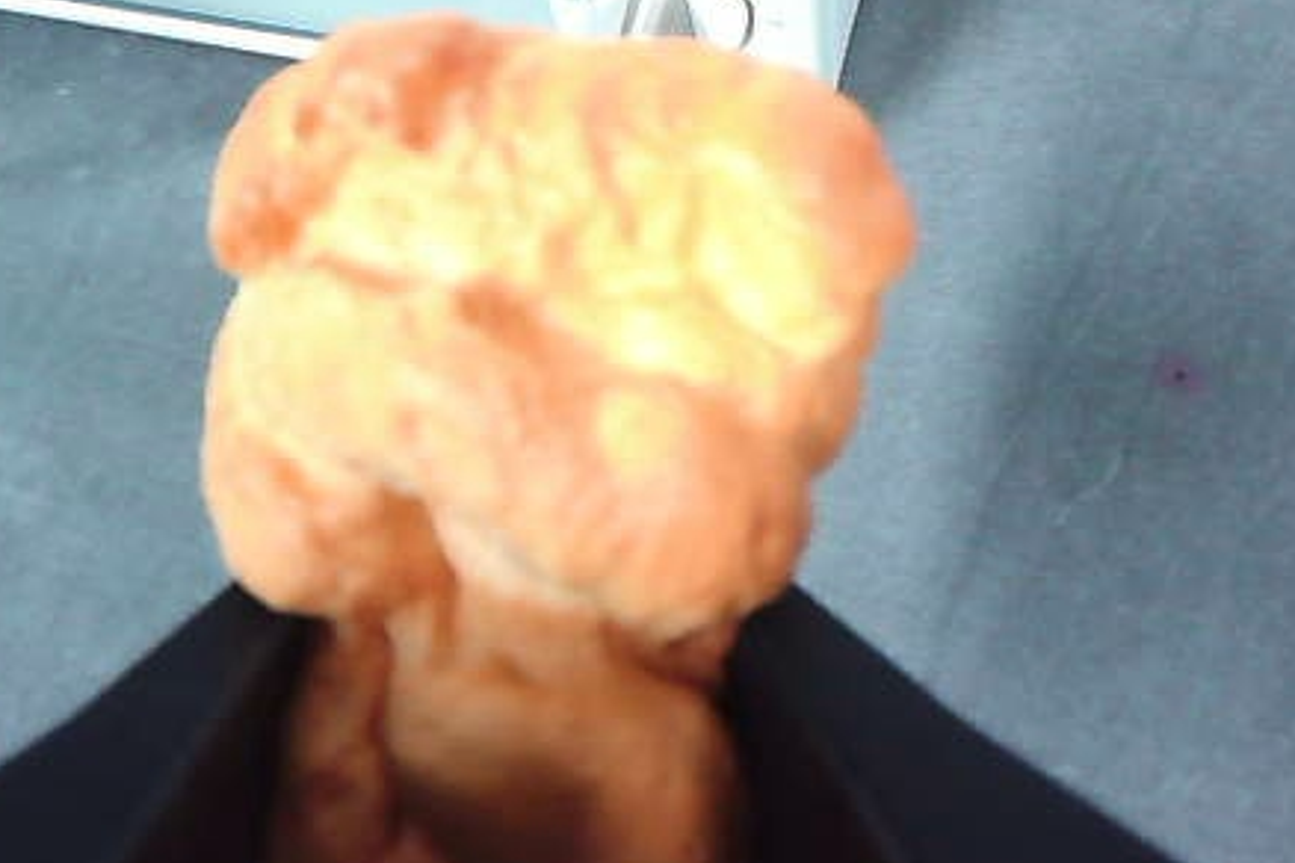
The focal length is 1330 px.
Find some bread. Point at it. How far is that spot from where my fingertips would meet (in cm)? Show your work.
Where the fingertips would meet: pixel (513, 561), depth ≈ 12.3 cm
Bread: pixel (548, 335), depth ≈ 8.6 cm
Forward = object depth - fingertip depth = 8.6 - 12.3 = -3.7 cm
Right of the fingertips ≈ 0.2 cm
Down from the fingertips ≈ -2.4 cm
Total distance = √(forward² + right² + down²) = √((-3.7)² + 0.2² + (-2.4)²) = 4.4 cm
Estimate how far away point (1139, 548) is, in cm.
30.5
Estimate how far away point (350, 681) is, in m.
0.091
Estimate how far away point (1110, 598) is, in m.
0.301
